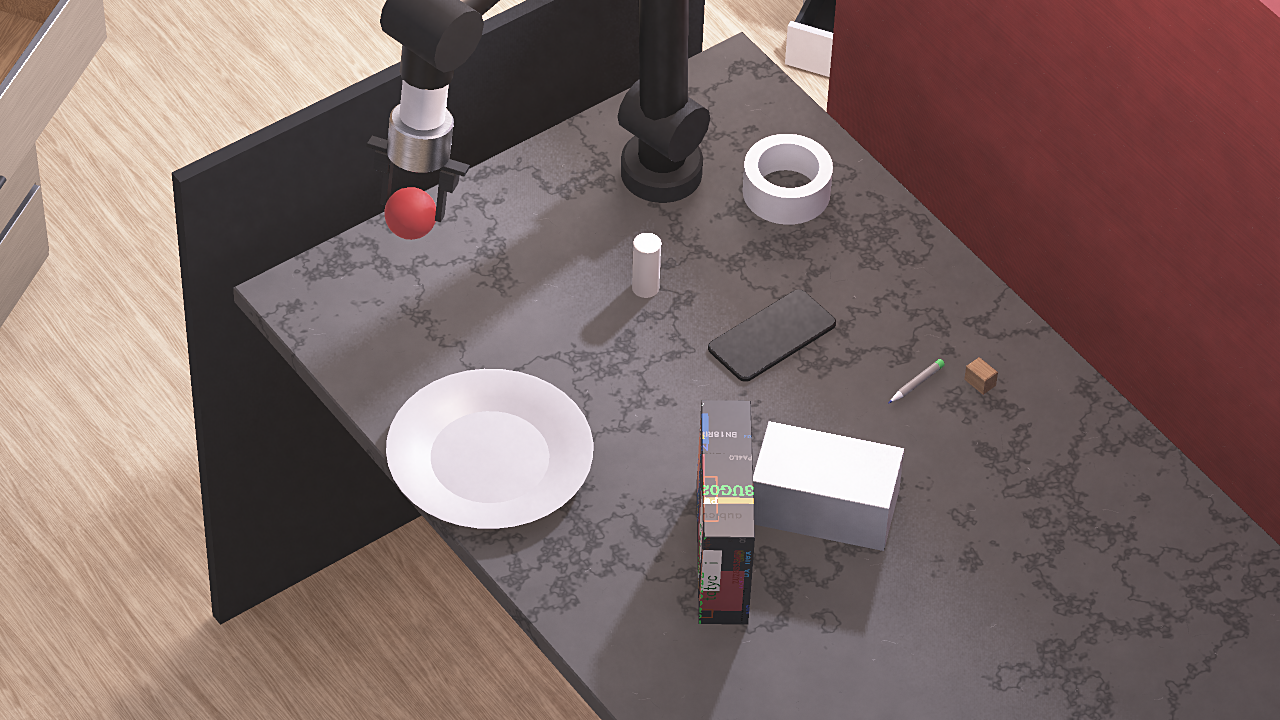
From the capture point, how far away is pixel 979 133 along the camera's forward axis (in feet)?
16.57

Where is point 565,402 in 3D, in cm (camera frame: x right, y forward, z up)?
(-8.8, 465.2, -5.0)

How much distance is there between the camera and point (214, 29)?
20.238 ft

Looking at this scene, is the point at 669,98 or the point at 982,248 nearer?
the point at 669,98

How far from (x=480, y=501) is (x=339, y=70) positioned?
1.69 meters

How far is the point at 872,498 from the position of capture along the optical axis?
14.739 feet

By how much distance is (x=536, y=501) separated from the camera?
4563mm

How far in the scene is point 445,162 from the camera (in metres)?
4.44

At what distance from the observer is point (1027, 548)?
14.932ft

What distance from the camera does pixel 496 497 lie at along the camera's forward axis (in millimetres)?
4575

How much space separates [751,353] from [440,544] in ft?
3.05

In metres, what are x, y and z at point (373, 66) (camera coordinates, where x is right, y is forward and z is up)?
(-0.414, 6.125, 0.456)

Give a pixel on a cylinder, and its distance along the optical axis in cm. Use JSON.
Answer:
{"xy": [646, 265], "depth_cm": 474.4}

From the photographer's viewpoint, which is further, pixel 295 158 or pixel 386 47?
pixel 386 47

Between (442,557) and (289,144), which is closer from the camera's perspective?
(289,144)

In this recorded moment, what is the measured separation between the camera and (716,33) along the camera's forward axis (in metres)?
6.19

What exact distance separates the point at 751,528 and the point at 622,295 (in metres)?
0.53

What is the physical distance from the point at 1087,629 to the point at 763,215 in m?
0.72

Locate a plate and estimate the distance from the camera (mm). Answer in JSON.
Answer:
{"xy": [489, 448], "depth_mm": 4623}
